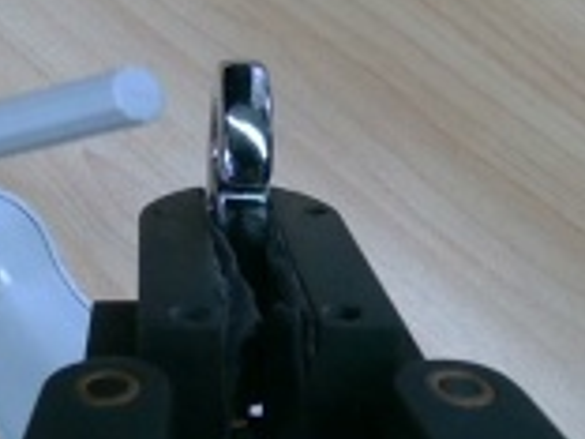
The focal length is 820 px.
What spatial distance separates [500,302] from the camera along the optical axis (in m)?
0.273

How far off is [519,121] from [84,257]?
15.1 centimetres

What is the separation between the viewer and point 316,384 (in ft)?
0.260

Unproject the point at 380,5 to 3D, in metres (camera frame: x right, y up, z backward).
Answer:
(0.029, 0.073, -0.287)

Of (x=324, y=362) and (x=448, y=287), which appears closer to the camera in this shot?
(x=324, y=362)

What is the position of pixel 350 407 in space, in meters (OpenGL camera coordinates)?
(0.005, -0.018, -0.080)

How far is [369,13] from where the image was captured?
285 millimetres

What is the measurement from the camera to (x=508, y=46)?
0.955ft

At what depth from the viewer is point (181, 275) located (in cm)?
8.8

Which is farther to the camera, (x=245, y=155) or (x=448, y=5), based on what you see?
(x=448, y=5)

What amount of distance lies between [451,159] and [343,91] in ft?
0.138

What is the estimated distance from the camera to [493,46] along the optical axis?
11.42 inches

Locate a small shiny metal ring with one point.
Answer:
(241, 136)

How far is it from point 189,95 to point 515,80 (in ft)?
0.362

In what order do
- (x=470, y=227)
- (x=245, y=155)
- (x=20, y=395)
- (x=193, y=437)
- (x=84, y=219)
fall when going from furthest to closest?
1. (x=470, y=227)
2. (x=84, y=219)
3. (x=20, y=395)
4. (x=245, y=155)
5. (x=193, y=437)

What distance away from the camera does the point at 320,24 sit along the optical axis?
28.2cm

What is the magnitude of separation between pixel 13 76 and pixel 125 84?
183 millimetres

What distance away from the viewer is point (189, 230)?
0.337 feet
